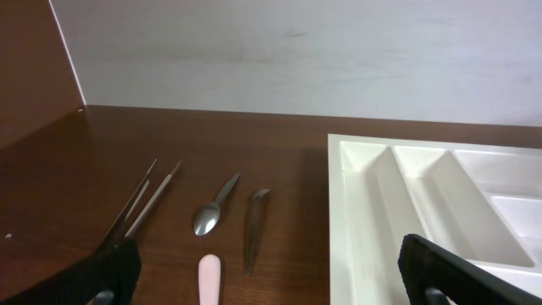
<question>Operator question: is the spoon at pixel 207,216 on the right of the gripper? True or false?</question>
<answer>false</answer>
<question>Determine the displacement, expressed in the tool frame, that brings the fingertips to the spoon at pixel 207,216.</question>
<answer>left by 7.8 cm / down by 14.6 cm / forward by 19.7 cm</answer>
